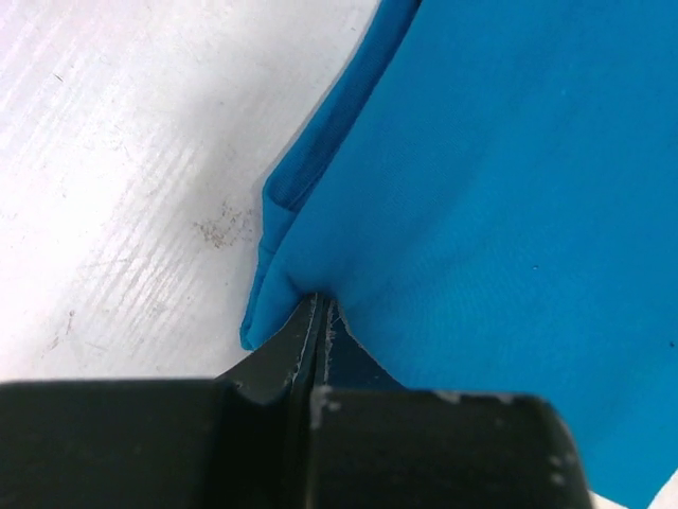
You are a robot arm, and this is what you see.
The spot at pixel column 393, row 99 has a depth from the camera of 14.0 centimeters.
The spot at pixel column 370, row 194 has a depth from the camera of 14.6 centimeters.
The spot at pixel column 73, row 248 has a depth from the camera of 13.7 centimeters.
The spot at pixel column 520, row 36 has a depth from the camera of 14.2 centimeters.
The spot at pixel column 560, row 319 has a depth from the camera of 17.7 centimeters.
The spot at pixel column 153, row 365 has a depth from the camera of 15.3 centimeters.
